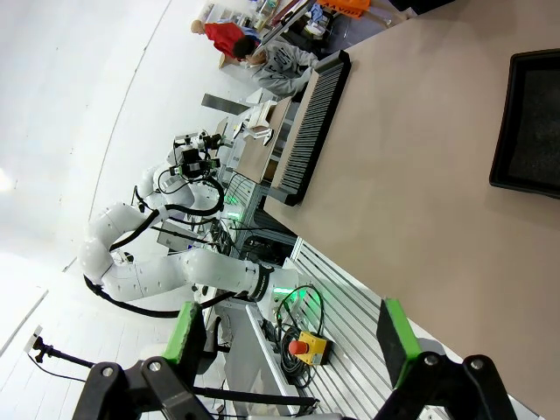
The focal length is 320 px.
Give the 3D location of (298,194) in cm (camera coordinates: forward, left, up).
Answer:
(86.4, -4.9, 6.0)

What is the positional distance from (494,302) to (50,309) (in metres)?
4.272

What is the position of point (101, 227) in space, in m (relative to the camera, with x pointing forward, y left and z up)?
(0.897, 0.574, -0.037)

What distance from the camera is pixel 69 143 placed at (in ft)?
14.407

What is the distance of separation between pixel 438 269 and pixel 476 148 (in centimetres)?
17.9

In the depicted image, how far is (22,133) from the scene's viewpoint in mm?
3950

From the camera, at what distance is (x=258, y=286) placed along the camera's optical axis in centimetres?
100.1

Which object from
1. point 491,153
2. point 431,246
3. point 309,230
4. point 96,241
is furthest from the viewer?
point 96,241

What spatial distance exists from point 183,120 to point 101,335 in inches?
141.98

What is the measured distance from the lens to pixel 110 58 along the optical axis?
13.762ft

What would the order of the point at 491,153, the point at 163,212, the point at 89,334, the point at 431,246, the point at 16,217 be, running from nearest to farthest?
the point at 491,153 → the point at 431,246 → the point at 163,212 → the point at 89,334 → the point at 16,217

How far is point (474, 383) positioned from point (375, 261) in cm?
45.7

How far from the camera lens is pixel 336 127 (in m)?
0.811

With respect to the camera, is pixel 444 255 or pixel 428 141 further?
pixel 428 141

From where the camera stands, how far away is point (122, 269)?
87.2cm

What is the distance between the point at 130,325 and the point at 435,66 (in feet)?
14.061

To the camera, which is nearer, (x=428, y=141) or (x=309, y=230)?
(x=428, y=141)

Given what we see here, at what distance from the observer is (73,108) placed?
4.226 metres

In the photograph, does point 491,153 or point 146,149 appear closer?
point 491,153

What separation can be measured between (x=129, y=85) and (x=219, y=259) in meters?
4.824

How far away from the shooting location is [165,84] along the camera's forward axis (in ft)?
15.395

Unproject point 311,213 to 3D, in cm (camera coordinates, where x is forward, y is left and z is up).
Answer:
(79.8, -7.9, 0.6)

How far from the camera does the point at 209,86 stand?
492.9 cm
